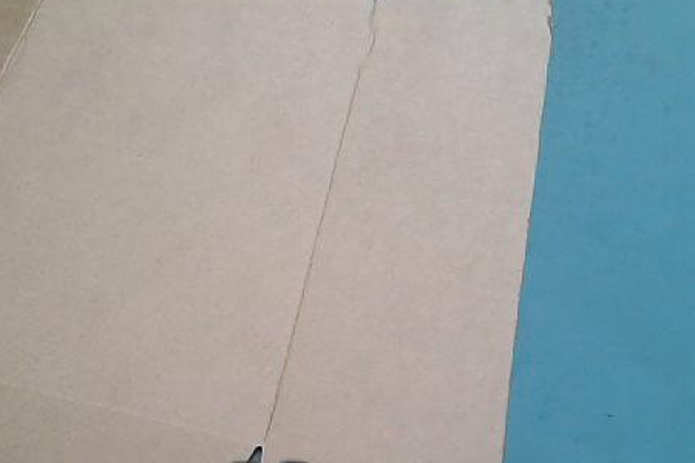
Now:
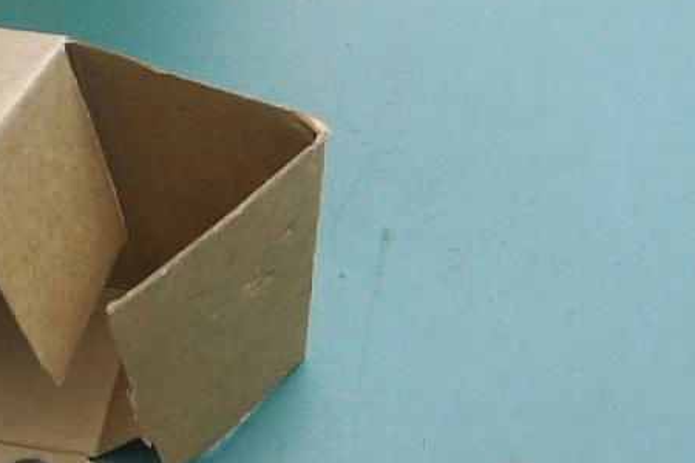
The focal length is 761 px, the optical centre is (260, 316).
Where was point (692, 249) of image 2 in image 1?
out of view
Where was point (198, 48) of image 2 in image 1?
out of view
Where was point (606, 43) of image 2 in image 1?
out of view
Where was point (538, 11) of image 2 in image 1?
out of view
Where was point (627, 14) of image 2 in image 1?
out of view
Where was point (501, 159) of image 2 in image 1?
out of view
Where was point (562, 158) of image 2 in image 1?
out of view
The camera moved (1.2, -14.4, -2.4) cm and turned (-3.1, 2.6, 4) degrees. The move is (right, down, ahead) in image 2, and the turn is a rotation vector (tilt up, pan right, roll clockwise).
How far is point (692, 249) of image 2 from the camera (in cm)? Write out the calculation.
Match in image 1: out of view, so can't triangulate
Depth by eye ≈ 44.1 cm
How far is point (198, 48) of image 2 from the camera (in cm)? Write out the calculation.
Match in image 1: out of view, so can't triangulate
Depth by eye ≈ 50.3 cm
